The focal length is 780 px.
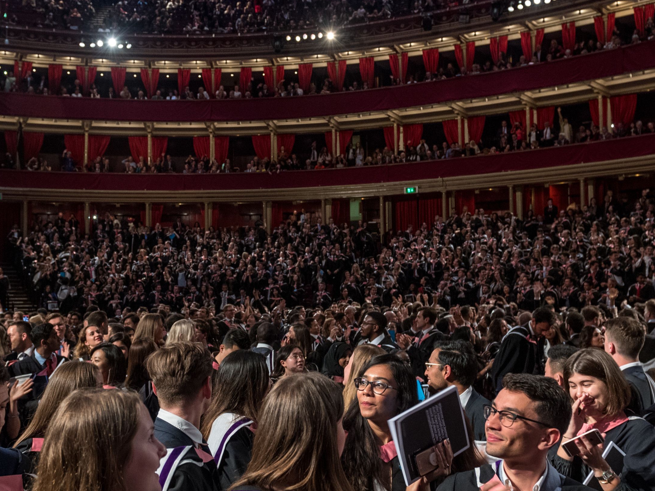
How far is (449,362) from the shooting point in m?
5.30

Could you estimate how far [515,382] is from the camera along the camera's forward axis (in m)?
3.26

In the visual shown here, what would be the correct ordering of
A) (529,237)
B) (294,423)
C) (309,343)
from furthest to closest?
(529,237) → (309,343) → (294,423)

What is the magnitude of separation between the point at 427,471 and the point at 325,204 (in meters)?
31.2

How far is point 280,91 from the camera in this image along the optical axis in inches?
1340

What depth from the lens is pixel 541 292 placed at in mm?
18683

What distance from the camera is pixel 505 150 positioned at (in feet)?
97.1

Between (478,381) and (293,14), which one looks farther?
(293,14)

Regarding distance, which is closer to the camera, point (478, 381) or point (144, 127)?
point (478, 381)

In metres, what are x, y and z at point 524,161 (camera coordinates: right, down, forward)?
(7.09, -3.04, 28.94)

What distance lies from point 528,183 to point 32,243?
1811cm

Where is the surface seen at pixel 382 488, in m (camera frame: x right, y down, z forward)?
(0.26, 1.15, 3.74)

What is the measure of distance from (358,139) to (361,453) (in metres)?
32.3

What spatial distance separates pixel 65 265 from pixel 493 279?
13.1 meters

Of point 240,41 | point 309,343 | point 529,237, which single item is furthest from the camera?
point 240,41

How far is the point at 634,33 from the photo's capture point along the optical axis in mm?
27529

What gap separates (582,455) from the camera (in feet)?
10.8

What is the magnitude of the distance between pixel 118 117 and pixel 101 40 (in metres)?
3.31

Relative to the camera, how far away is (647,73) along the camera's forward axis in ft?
90.7

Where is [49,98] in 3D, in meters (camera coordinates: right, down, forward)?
(-11.76, -6.24, 32.19)

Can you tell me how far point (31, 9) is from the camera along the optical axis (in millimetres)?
32679

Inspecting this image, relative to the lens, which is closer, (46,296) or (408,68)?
(46,296)

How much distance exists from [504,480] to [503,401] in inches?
12.1
